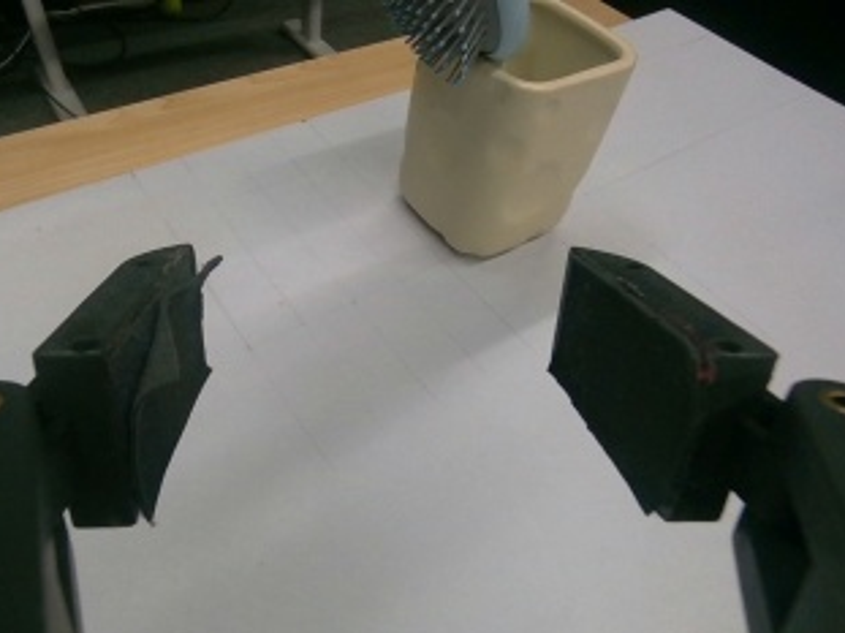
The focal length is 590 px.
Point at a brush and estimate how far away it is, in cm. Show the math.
Pixel: (457, 31)
Edge pixels: (408, 42), (523, 42)
Apparent span = 523 - 408 = 115 px
Real span ≈ 4.6 cm
Distance from the camera = focal length · real span / apparent span = 590 · 4.6 / 115 = 23.6 cm
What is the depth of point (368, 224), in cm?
34.5
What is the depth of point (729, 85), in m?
0.479
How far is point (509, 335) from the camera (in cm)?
30.2
